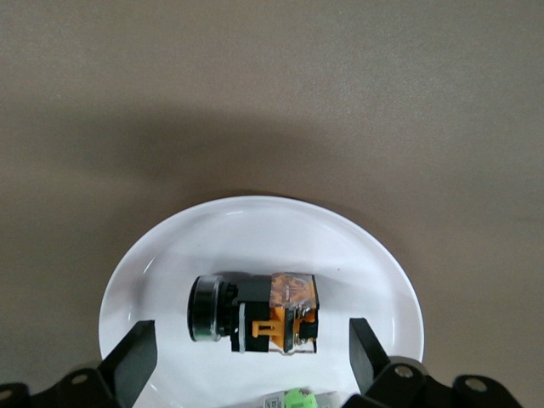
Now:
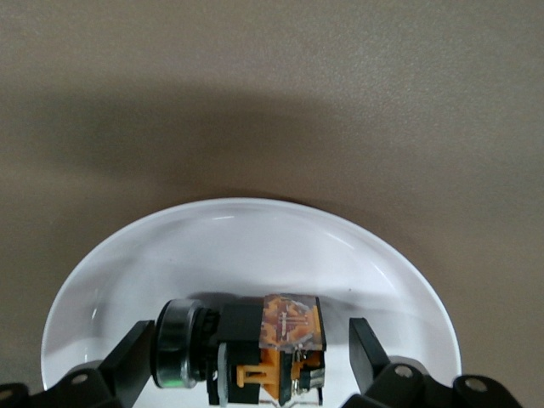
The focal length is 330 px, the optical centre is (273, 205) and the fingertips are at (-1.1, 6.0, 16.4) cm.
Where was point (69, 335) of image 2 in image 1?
[119, 303]
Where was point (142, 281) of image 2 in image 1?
[175, 262]
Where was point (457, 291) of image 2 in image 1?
[422, 271]
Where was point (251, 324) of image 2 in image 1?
[263, 292]
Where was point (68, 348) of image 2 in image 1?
[117, 314]
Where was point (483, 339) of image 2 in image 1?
[443, 311]
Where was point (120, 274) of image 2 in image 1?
[158, 257]
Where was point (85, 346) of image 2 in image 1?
[129, 312]
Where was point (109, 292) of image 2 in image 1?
[149, 271]
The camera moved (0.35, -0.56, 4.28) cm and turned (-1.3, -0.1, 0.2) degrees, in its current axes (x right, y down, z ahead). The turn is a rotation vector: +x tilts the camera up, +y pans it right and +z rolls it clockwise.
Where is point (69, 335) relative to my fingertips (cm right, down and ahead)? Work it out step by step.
Same point in image 1: (119, 303)
Lens distortion: small
With the camera's turn undone = (119, 303) rotated by (1.3, 0.1, -0.2) degrees = (121, 295)
Disparity in x = 121 - 69 = 52 px
Pixels from centre = 121 - 273 = -152 px
Depth = (focal length * move right - pixels from centre * move ahead) / disparity = (330 * 0.35 - (-152) * 4.28) / 52 = (115.5 - (-650.56)) / 52 = 766.06 / 52 = 14.7 cm
Right of the camera: about -9.2 cm
Down from the camera: about 5.9 cm
From the fingertips = (right, down, depth) - fingertips = (-9.2, 5.9, 14.7) - (-1.1, 6.0, 16.4) = (-8.1, -0.1, -1.7) cm
Would closing now pinch that exact spot? no
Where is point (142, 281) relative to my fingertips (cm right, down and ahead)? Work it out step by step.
Same point in image 1: (175, 262)
Lens distortion: small
With the camera's turn undone = (175, 262) rotated by (1.3, 0.1, -0.2) degrees = (176, 255)
Disparity in x = 176 - 142 = 34 px
Pixels from centre = 176 - 273 = -97 px
Depth = (focal length * move right - pixels from centre * move ahead) / disparity = (330 * 0.35 - (-97) * 4.28) / 34 = (115.5 - (-415.16)) / 34 = 530.66 / 34 = 15.6 cm
Right of the camera = (x - centre x) * depth / focal length = (142 - 273) * 15.6 / 330 = -6.2 cm
Down from the camera = (y - centre y) * depth / focal length = (281 - 205) * 15.6 / 330 = 3.6 cm
From the fingertips = (right, down, depth) - fingertips = (-6.2, 3.6, 15.6) - (-1.1, 6.0, 16.4) = (-5.1, -2.4, -0.8) cm
Would closing now pinch that exact spot? no
